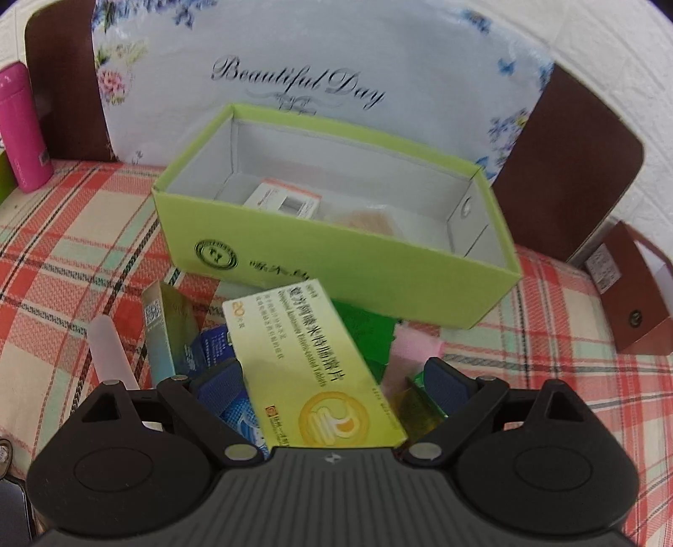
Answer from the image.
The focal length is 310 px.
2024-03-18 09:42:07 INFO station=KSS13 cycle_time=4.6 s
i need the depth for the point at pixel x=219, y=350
I'd say 0.20 metres.
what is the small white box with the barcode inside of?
the open green box
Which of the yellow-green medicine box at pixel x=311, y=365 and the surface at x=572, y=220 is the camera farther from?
The surface at x=572, y=220 is more distant.
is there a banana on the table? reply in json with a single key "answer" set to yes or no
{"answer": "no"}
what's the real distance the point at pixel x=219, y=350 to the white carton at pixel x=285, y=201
approx 0.16 metres
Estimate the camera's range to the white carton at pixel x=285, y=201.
0.29 metres from the camera.
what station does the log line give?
KSS13
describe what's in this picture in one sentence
a black two-fingered gripper is over a table with a plaid cloth, with a pale yellow box and other small packages between its fingers and an open green box behind them.
